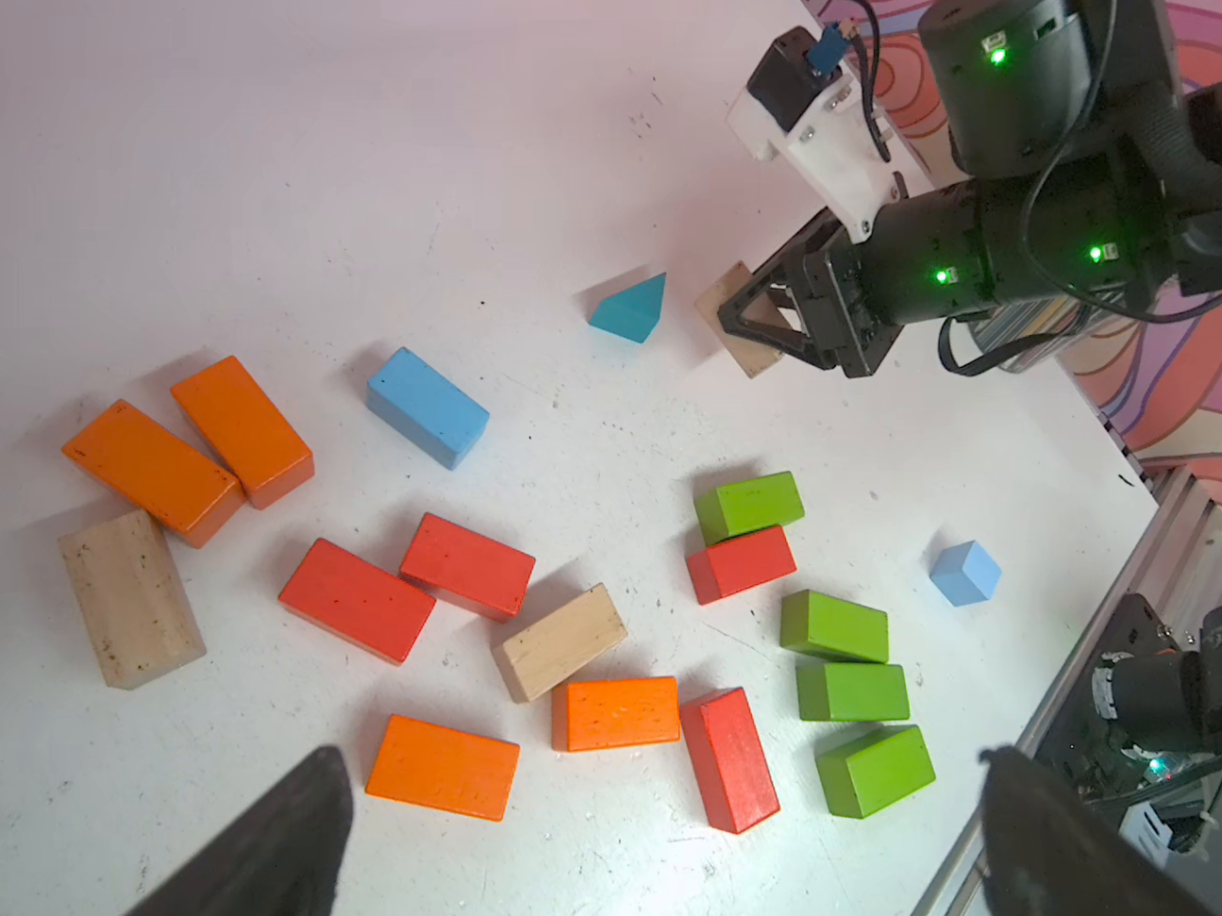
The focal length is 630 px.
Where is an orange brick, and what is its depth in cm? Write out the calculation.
Pixel: (222, 399)
Edge pixels: (203, 370), (291, 491)
Apparent size = sqrt((291 - 203)^2 + (491 - 370)^2) = 150 px
Physical size: about 6.6 cm
Distance = focal length * physical size / apparent size = 630 * 6.6 / 150 = 27.7 cm
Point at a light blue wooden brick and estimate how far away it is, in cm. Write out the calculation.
Pixel: (429, 411)
Edge pixels: (379, 371), (473, 445)
Apparent size = sqrt((473 - 379)^2 + (445 - 371)^2) = 120 px
Physical size: about 6.1 cm
Distance = focal length * physical size / apparent size = 630 * 6.1 / 120 = 32.0 cm
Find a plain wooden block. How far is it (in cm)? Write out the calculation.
Pixel: (121, 564)
Edge pixels: (104, 523), (159, 676)
Apparent size = sqrt((159 - 104)^2 + (676 - 523)^2) = 163 px
Physical size: about 6.2 cm
Distance = focal length * physical size / apparent size = 630 * 6.2 / 163 = 24.0 cm
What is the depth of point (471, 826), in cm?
29.3
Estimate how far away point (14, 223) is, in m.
0.31
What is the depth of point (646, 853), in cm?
31.9
